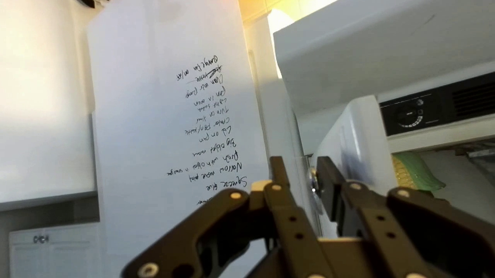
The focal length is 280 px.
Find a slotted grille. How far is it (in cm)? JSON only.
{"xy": [474, 95], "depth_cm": 36.2}
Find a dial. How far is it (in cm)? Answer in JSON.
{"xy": [410, 114], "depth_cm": 39.7}
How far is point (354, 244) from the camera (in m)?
0.094
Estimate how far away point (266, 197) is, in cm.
12.1
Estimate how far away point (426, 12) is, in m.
0.287
